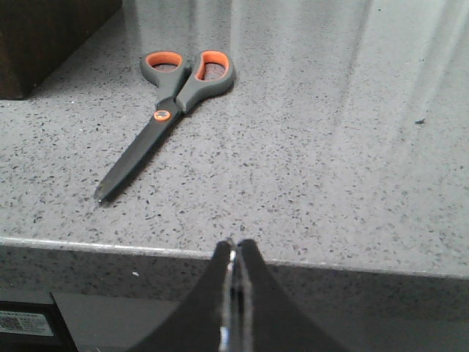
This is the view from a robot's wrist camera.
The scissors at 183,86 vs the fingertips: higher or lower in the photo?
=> Higher
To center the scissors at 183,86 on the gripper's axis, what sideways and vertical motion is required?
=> Left: 3.9 cm; up: 3.3 cm
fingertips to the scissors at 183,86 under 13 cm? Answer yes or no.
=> No
